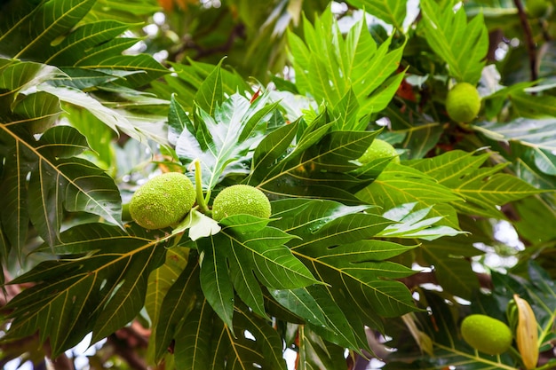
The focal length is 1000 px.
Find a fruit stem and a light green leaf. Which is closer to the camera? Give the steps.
Fruit stem: pixel (200, 188), depth ≈ 171.0 cm
Light green leaf: pixel (474, 182), depth ≈ 217.8 cm
Depths: 171.0 < 217.8
Closer to the camera: fruit stem
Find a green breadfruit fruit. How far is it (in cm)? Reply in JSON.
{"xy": [162, 200], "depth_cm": 165.6}
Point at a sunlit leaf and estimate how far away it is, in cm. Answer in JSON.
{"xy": [222, 136], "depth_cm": 185.4}
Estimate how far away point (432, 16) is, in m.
2.35
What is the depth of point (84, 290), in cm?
183.2
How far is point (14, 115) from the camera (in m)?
1.78
